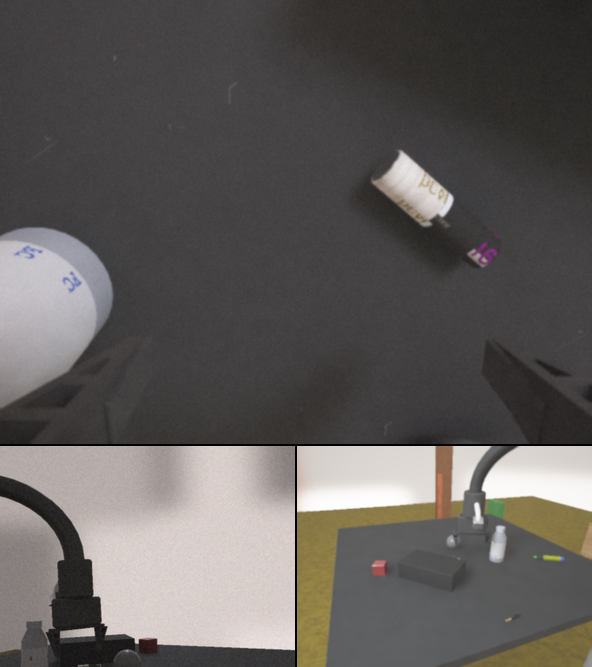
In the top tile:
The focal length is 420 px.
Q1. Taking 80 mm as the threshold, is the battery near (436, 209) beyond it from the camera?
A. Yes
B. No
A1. A.

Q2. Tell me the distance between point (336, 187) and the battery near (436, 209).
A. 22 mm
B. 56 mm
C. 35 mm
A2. C.

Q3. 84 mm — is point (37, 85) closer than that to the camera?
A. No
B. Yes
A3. A.

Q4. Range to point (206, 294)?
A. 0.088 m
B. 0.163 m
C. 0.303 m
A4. B.

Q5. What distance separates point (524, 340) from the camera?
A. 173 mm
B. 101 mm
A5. A.

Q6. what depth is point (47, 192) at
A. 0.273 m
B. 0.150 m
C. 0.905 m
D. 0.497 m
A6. B.

